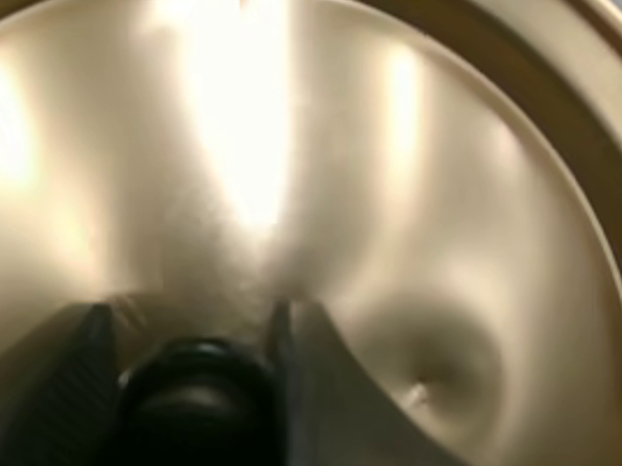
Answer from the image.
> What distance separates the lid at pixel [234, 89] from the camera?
Roughly 14.5 cm.
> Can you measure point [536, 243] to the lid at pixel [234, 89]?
My estimate is 5.5 cm.
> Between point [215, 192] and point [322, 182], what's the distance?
1.7 cm or so.
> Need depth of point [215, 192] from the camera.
14.6 cm from the camera.
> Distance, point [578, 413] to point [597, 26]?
~6.2 cm
